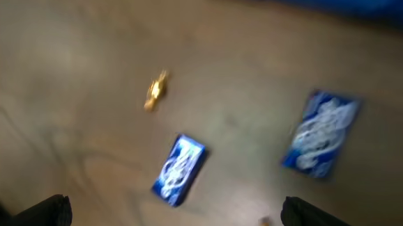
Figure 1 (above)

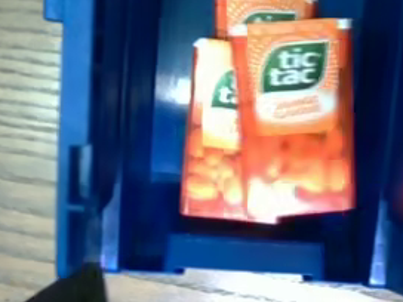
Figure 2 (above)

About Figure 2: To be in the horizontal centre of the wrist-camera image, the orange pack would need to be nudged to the left.
